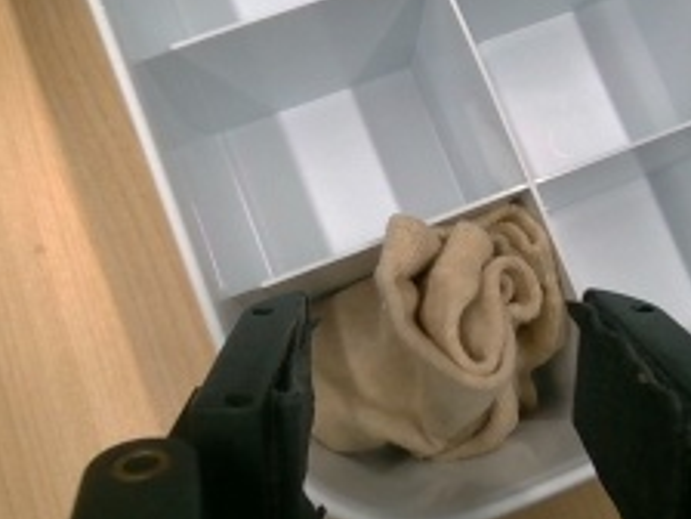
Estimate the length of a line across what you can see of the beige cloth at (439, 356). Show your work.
Actual size ≈ 5.3 cm
Opposite edges: (439, 230), (439, 458)
Size in the image = 458 - 230 = 228 px
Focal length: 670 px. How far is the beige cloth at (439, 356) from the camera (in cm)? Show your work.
Distance from the camera = focal length * actual size / size in the image = 670 * 5.3 / 228 = 15.6 cm
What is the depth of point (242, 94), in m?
0.196
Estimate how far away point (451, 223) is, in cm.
15.9
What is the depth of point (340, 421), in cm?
16.2
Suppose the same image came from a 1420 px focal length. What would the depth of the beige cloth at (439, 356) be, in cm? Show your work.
Distance from the camera = focal length * actual size / size in the image = 1420 * 5.3 / 228 = 33.0 cm
